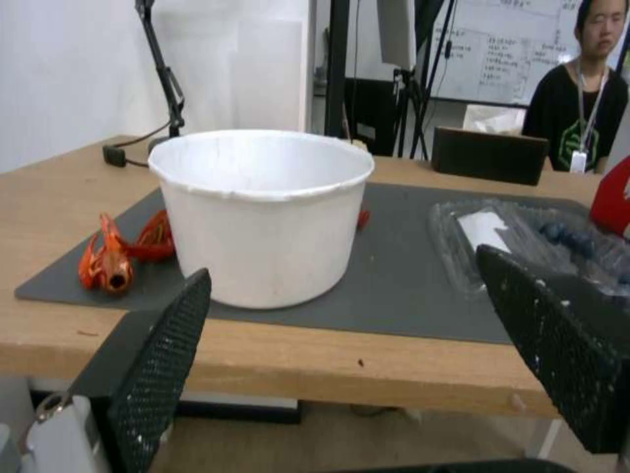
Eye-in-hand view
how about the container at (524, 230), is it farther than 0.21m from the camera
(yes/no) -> Yes.
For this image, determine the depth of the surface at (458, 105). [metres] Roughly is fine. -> 2.58m.
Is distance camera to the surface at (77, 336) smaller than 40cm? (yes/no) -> Yes.
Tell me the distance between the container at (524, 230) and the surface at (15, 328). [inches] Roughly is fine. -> 21in.
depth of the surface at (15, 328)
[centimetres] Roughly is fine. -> 26cm.
